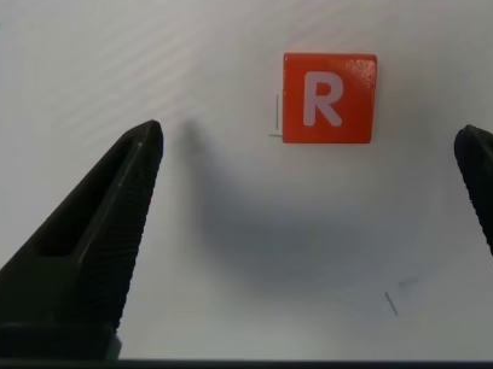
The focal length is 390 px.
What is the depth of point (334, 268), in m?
0.16
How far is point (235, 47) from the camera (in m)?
0.14
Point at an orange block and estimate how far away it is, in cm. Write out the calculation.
Location: (329, 80)
Endpoints: (282, 97), (373, 99)
Span in the image = √((373 − 282)² + (99 − 97)²) = 91 px
Physical span ≈ 3.0 cm
Distance = focal length × physical span ÷ span in the image = 390 × 3.0 ÷ 91 = 12.9 cm
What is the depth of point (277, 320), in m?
0.17
